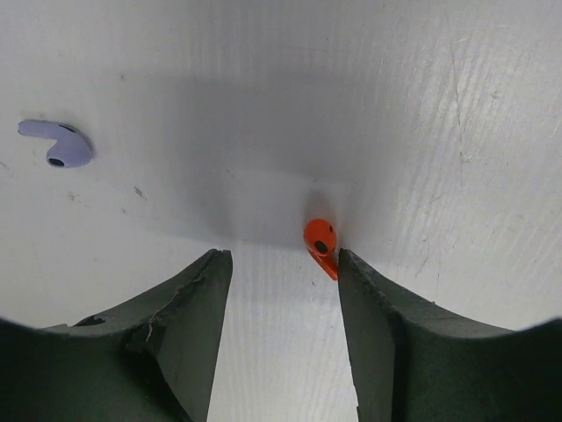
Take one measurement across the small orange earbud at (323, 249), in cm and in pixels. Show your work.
Real size ≈ 1.1 cm
Opposite edges: (308, 250), (335, 249)
Size in the image = √((335 − 308)² + (250 − 249)²) = 27 px
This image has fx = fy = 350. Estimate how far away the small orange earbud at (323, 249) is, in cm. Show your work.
Distance = focal length × real size ÷ size in the image = 350 × 1.1 ÷ 27 = 14.3 cm
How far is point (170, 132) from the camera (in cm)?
13.8
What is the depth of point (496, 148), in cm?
12.3
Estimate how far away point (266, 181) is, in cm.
14.2
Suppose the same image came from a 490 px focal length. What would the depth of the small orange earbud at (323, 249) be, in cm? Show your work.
Distance = focal length × real size ÷ size in the image = 490 × 1.1 ÷ 27 = 20.0 cm
